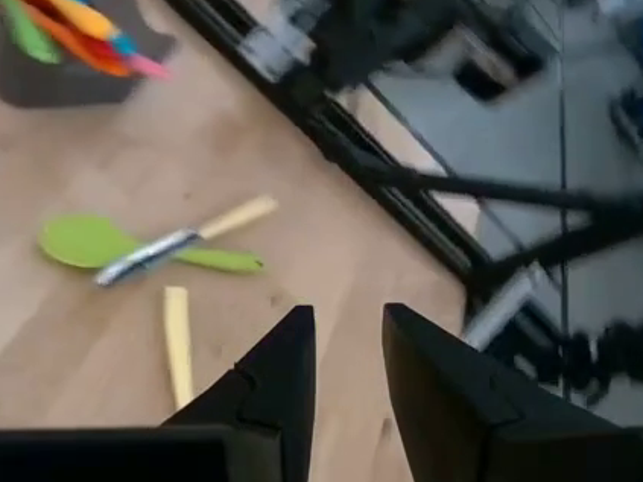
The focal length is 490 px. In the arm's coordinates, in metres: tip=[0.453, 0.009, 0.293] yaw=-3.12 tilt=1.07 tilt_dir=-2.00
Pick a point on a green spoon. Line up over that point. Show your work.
Green spoon: pixel (84, 242)
Going straight down, the gripper lands at: (18, 461)
Offset right in the image ≈ -0.001 m
Offset up in the image ≈ 0.151 m
Image right, in the arm's axes = (cos(yaw), sin(yaw)) = (cos(-3.12), sin(-3.12)) = (-1.000, -0.022)
Image up, in the arm's axes = (-sin(yaw), cos(yaw)) = (0.022, -1.000)
Move = offset right · image right + offset up · image up = -0.001 · (-1.000, -0.022) + 0.151 · (0.022, -1.000) = (0.004, -0.151) m
Goal = tip + move = (0.453, 0.009) + (0.004, -0.151) = (0.457, -0.142) m
Distance to move = √(0.004² + (-0.151)²) = 0.151 m
Lined up to begin with (within 0.02 m)? 0.151 ≥ 0.02, so no
